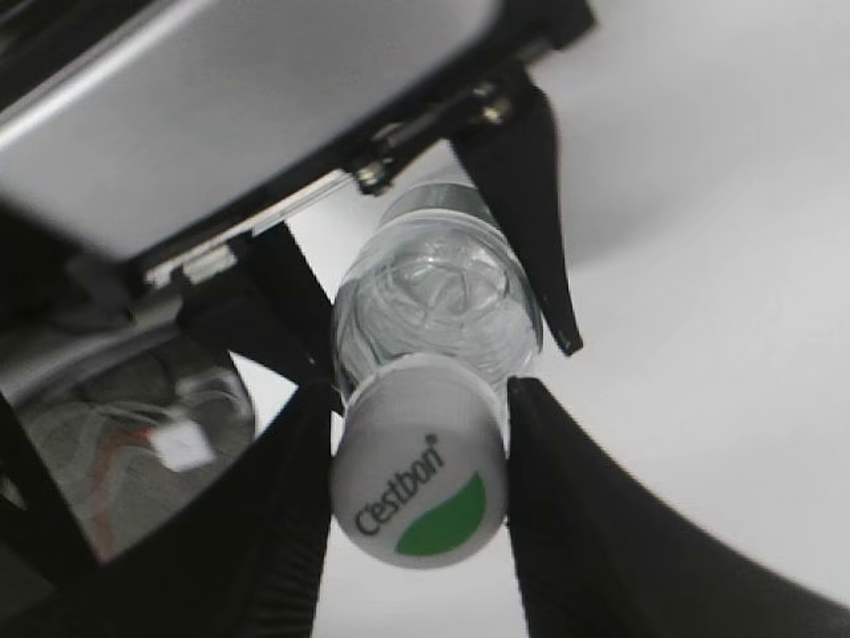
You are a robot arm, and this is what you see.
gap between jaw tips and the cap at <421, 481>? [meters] The fingertips are 0.017 m from the cap at <421, 481>.
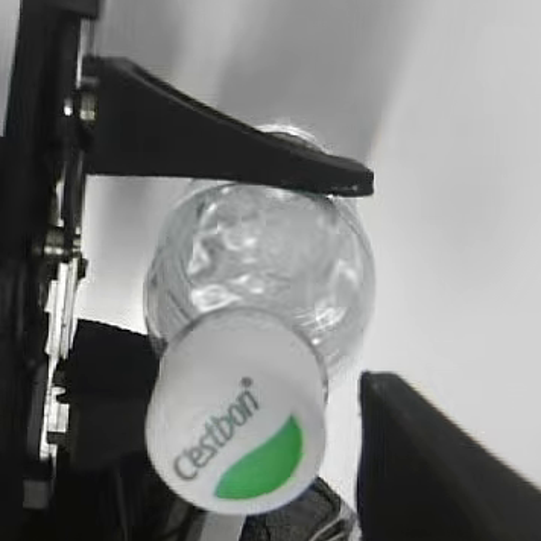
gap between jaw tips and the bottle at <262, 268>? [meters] The fingertips are 0.067 m from the bottle at <262, 268>.
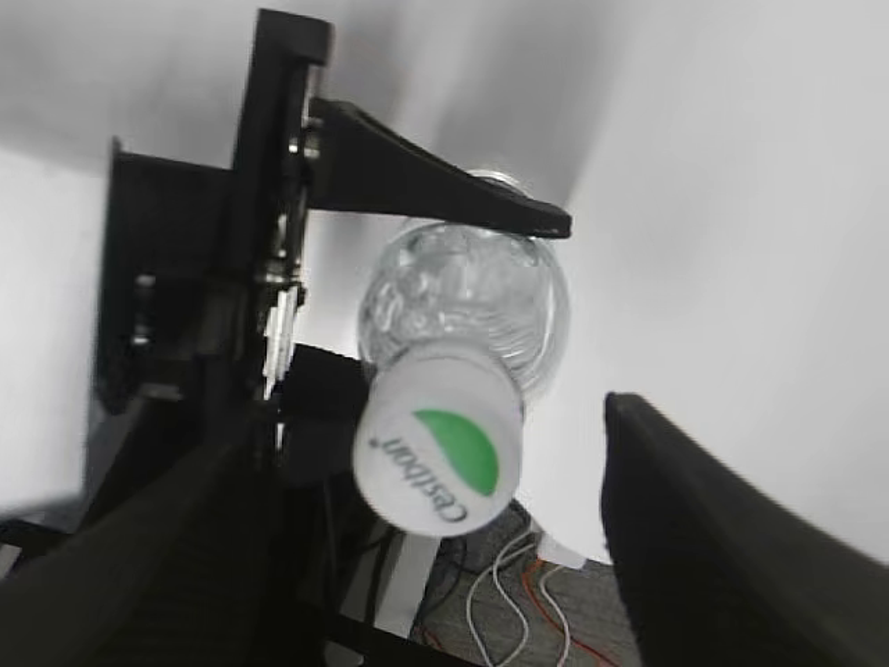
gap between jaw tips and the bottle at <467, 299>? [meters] The fingertips are 0.064 m from the bottle at <467, 299>.
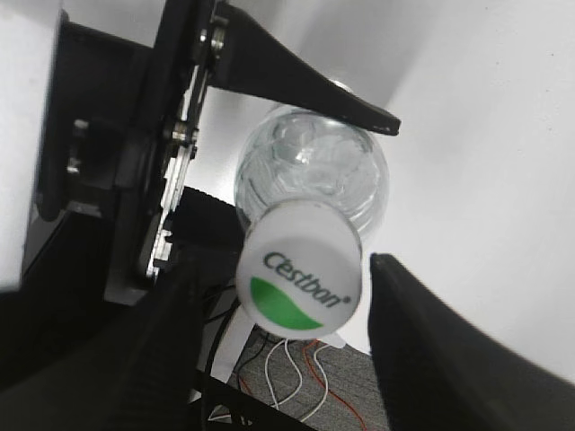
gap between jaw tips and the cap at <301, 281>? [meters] The fingertips are 0.021 m from the cap at <301, 281>.
